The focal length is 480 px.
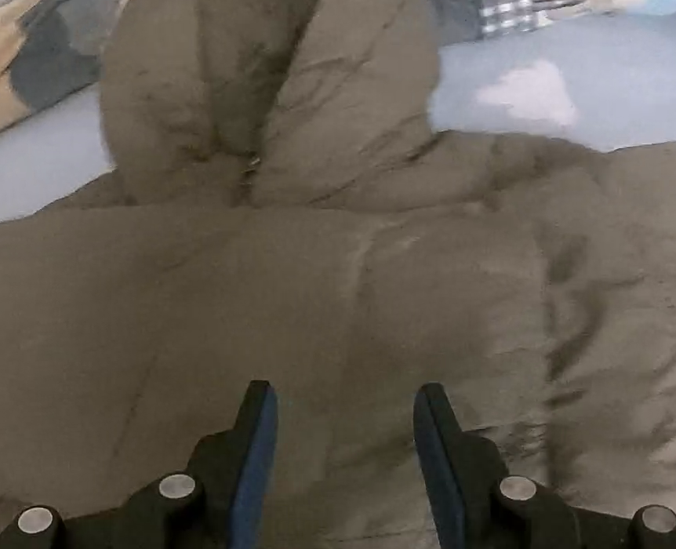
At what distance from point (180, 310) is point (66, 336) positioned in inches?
2.18

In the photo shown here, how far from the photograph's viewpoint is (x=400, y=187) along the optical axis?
0.896 feet

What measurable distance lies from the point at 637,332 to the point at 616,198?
6.8cm

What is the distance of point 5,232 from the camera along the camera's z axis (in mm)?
245

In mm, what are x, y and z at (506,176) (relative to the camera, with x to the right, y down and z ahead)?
(97, -57, 263)

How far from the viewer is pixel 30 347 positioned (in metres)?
0.182

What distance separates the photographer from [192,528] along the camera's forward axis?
0.223 ft

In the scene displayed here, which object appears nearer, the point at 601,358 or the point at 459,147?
the point at 601,358

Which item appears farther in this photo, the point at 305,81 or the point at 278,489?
the point at 305,81

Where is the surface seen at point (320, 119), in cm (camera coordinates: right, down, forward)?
(-1.1, -9.5, 28.5)

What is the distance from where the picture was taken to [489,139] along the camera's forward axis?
0.291 meters

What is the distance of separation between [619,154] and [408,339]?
0.148 metres

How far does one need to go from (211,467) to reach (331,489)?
3.08 inches

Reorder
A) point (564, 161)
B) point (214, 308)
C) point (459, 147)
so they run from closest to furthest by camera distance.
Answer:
point (214, 308), point (564, 161), point (459, 147)

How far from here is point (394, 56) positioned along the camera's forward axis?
0.288 m

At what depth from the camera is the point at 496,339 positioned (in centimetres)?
16.2

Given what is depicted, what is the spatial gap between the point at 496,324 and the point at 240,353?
93mm

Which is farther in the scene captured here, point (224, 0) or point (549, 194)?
point (224, 0)

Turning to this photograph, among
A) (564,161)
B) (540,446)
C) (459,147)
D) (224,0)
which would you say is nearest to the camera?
(540,446)

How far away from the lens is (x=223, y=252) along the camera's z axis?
0.203 meters

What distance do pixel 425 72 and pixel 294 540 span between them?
281 mm

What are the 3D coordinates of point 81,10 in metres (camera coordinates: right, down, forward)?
(-0.300, -0.306, 0.441)

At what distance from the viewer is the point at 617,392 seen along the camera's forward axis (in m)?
0.148
